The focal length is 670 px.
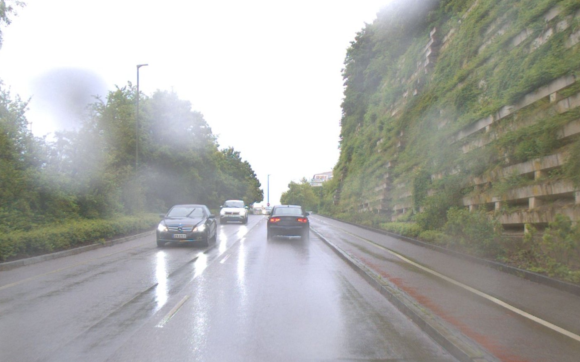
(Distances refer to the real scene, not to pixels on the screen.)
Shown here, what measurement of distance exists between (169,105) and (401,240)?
24.4 meters

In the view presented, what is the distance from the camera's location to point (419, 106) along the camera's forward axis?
37655mm

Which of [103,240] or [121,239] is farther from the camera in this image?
[121,239]

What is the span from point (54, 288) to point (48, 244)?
21.8ft

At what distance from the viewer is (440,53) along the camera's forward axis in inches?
1559

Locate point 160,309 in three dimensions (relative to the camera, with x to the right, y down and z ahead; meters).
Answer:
(-1.81, 1.71, 9.36)

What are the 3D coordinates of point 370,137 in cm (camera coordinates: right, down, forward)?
(606, -314, 5107)

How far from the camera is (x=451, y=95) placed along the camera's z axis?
26.8 meters

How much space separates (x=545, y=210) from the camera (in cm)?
1479

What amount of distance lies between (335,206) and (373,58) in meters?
12.9

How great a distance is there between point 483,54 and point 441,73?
10.7 metres

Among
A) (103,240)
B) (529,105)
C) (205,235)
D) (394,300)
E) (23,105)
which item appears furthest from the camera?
(23,105)

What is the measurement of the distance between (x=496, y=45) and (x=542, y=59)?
4.24 metres

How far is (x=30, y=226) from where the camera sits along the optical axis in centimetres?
1859

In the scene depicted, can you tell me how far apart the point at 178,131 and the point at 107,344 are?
120 ft

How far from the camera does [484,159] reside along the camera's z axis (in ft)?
65.0

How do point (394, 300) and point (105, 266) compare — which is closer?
point (394, 300)

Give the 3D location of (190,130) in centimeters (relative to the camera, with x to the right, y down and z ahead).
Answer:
(-798, -386, 5404)

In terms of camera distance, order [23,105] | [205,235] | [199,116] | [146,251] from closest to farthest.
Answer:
[146,251] → [205,235] → [23,105] → [199,116]

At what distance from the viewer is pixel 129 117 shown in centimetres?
3941

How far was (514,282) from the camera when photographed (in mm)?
11538

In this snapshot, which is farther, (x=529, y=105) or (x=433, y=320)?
(x=529, y=105)

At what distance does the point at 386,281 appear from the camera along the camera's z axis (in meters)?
11.9
